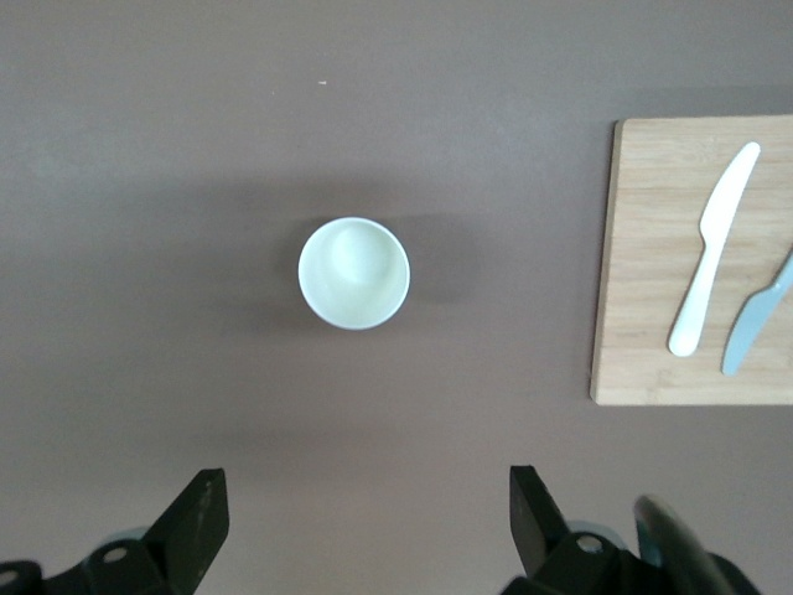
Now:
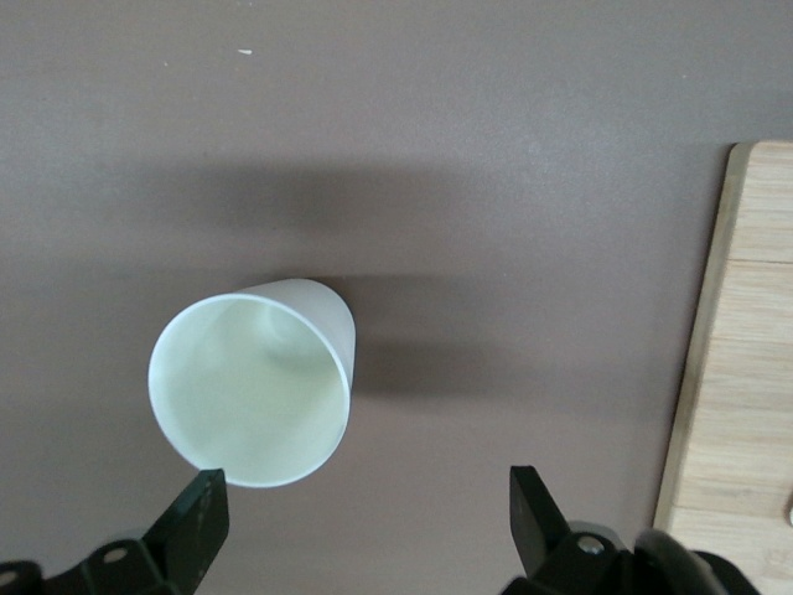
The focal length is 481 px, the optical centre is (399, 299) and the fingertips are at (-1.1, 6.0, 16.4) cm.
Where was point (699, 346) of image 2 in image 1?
[607, 244]
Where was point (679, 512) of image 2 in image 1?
[605, 350]
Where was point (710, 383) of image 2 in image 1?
[614, 266]
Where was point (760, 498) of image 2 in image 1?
[651, 336]
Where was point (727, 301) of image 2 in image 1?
[620, 214]
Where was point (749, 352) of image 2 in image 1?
[635, 245]
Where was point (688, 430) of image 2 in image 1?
[605, 298]
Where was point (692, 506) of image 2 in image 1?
[611, 345]
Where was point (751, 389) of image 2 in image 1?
[639, 268]
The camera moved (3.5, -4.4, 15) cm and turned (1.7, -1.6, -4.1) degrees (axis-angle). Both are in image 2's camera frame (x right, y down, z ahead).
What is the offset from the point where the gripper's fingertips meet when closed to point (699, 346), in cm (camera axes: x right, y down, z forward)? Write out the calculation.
In image 1: (607, 244)
Lens distortion: small
With the camera's turn undone = (607, 244) rotated by (-1.7, 1.6, 4.1) degrees = (626, 273)
Parallax in x = 626 − 699 = -73 px
Pixels from centre = 626 − 399 = 227 px
Depth = (focal length × move right − pixels from centre × move ahead) / parallax = (481 × 3.5 − 227 × 15) / (-73) = (1683.5 − 3405) / (-73) = -1721.5 / (-73) = 23.6 cm
Right of the camera ≈ 14.9 cm
Down from the camera ≈ 2.3 cm
From the fingertips = (right, down, depth) − fingertips = (14.9, 2.3, 23.6) − (-1.1, 6.0, 16.4) = (16.0, -3.7, 7.2) cm
Is that point where the fingertips would close? no
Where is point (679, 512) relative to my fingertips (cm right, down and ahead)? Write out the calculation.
In image 1: (605, 350)
Lens distortion: small
With the camera's turn undone = (605, 350) rotated by (-1.7, 1.6, 4.1) degrees = (617, 381)
Parallax in y = 381 − 512 = -131 px
Pixels from centre = 381 − 299 = 82 px
Depth = (focal length × move down − pixels from centre × move ahead) / parallax = (481 × (-4.4) − 82 × 15) / (-131) = (-2116.4 − 1230) / (-131) = -3346.4 / (-131) = 25.5 cm
Right of the camera ≈ 15.0 cm
Down from the camera ≈ 11.5 cm
From the fingertips = (right, down, depth) − fingertips = (15.0, 11.5, 25.5) − (-1.1, 6.0, 16.4) = (16.1, 5.5, 9.1) cm
Is that point where the fingertips would close? no
